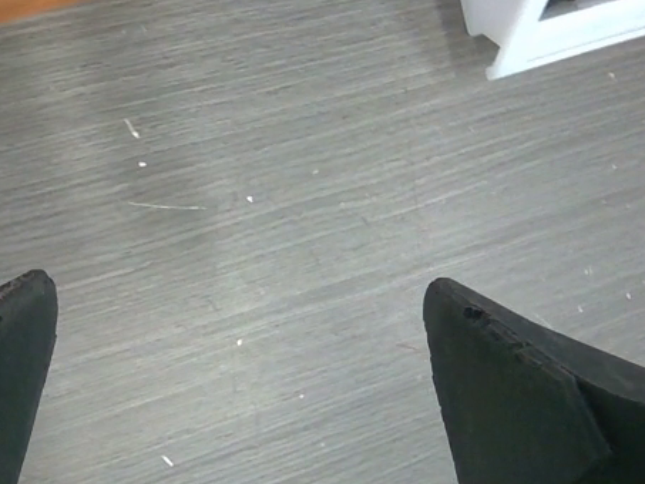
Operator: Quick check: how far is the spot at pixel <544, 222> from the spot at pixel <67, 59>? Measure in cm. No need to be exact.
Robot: About 27 cm
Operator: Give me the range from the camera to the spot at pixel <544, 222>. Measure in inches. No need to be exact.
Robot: About 14 in
